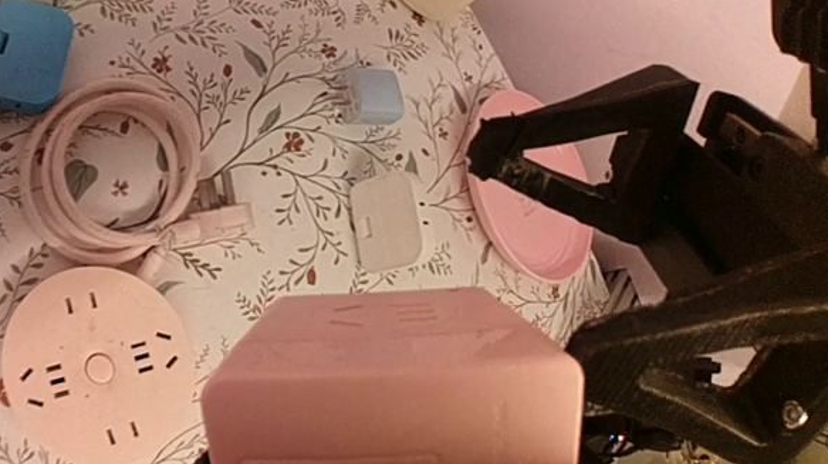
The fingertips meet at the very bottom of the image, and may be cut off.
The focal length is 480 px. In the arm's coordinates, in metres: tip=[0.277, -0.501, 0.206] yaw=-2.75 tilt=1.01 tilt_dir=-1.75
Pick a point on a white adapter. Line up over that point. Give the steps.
White adapter: at (97, 358)
Spot straight below the gripper: (186, 399)
Offset right in the image ~ -0.047 m
Offset up in the image ~ 0.016 m
Image right, in the arm's axes = (cos(yaw), sin(yaw)) = (cos(-2.75), sin(-2.75)) = (-0.924, -0.382)
Image up, in the arm's axes = (-sin(yaw), cos(yaw)) = (0.382, -0.924)
Move = offset right * image right + offset up * image up = -0.047 * (-0.924, -0.382) + 0.016 * (0.382, -0.924) = (0.050, 0.003) m
Target = tip + move = (0.277, -0.501) + (0.050, 0.003) = (0.327, -0.498) m
Distance to move = sqrt(0.050**2 + 0.003**2) = 0.050 m
Lined up before moving (within 0.02 m)? 0.050 >= 0.02, so no
